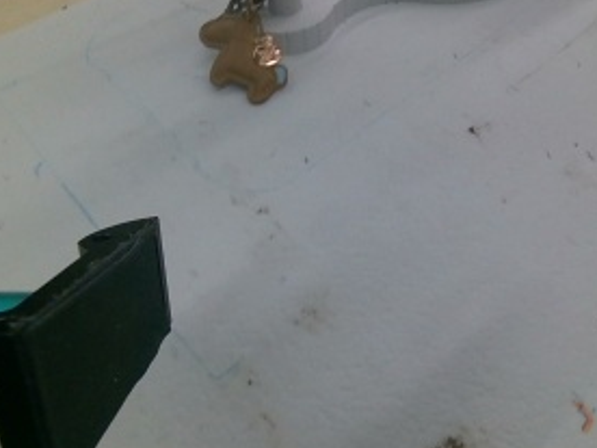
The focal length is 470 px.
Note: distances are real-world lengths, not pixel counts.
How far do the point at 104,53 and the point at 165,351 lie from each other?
0.190 metres

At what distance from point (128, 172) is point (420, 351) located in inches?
6.28

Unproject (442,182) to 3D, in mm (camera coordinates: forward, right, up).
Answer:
(217, 69, 19)

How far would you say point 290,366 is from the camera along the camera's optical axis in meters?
0.179

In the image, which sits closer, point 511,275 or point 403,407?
point 403,407

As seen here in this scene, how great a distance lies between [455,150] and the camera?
0.742 ft

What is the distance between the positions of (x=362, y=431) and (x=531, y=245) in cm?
10.6

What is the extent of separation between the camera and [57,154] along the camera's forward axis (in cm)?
24.4

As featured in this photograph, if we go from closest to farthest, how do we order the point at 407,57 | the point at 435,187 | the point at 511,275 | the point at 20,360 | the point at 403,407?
1. the point at 20,360
2. the point at 403,407
3. the point at 511,275
4. the point at 435,187
5. the point at 407,57

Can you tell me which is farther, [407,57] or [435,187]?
[407,57]

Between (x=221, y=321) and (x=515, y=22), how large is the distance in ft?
0.806

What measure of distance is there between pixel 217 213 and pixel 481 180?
12.5 centimetres

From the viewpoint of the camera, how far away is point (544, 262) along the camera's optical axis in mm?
192

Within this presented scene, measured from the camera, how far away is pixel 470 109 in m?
0.240

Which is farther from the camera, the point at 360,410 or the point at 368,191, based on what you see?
the point at 368,191

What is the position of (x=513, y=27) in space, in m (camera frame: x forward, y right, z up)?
(0.272, 0.132, 0.121)

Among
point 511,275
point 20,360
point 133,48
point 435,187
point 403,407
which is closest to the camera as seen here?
point 20,360

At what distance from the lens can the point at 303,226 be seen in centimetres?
21.1

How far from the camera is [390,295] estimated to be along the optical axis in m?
0.190

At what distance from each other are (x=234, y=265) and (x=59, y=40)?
0.196 m

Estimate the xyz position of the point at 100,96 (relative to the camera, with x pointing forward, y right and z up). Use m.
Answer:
(0.264, -0.108, 0.070)

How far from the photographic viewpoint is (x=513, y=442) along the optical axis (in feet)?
0.521

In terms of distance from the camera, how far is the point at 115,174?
23.5 cm
